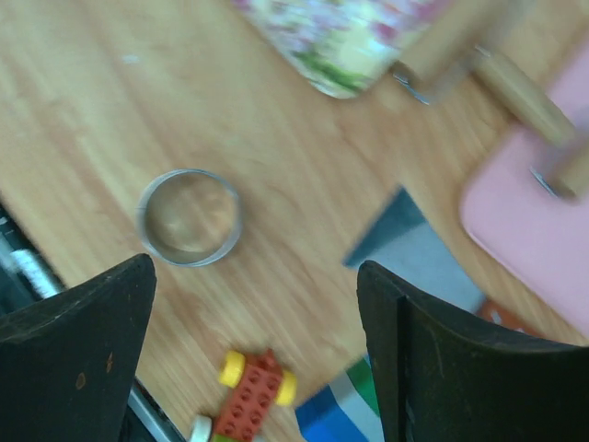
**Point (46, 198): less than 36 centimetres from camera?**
yes

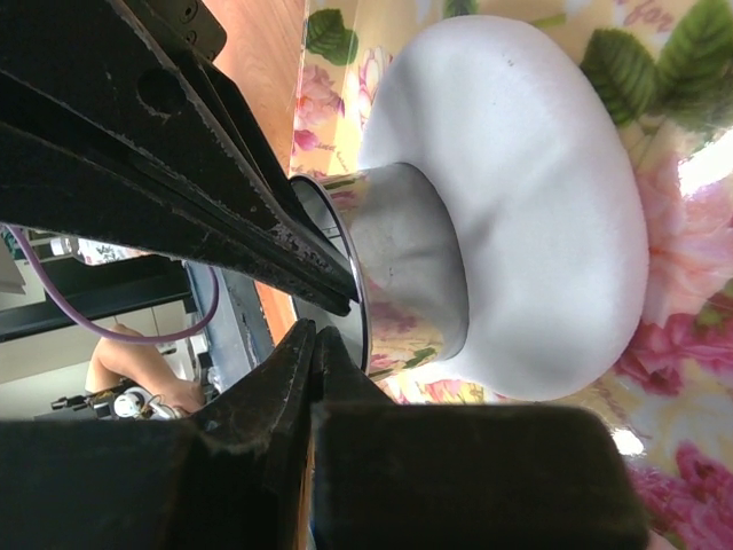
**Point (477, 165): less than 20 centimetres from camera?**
yes

